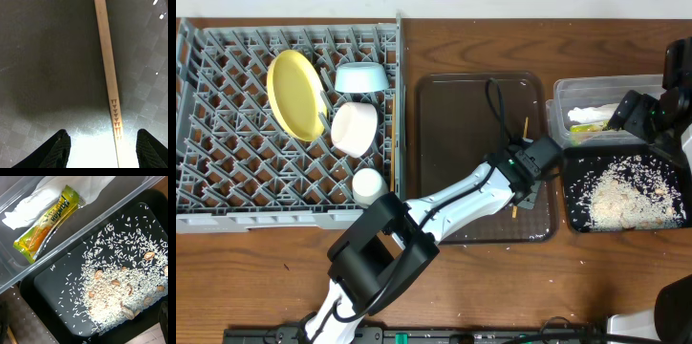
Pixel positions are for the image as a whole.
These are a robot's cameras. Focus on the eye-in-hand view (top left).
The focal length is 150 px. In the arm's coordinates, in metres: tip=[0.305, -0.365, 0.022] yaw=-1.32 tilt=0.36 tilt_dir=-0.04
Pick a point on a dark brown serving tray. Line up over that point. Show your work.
Dark brown serving tray: pixel (20, 55)
Where the gripper would land: (96, 123)
Error right in the image ≈ -0.056 m
Error up in the image ≈ 0.052 m
Image right, in the arm's axes = (cos(yaw), sin(yaw)) = (cos(-1.32), sin(-1.32)) = (0.248, -0.969)
Image up, in the arm's axes = (-sin(yaw), cos(yaw)) = (0.969, 0.248)
Move = error right × image right + error up × image up = -0.056 × (0.248, -0.969) + 0.052 × (0.969, 0.248) = (0.036, 0.067) m
Target = tip + move = (0.305, -0.365) + (0.036, 0.067) = (0.341, -0.298) m
Length of the move = √(0.036² + 0.067²) = 0.076 m
Lined up before moving (within 0.02 m)? 0.076 ≥ 0.02, so no
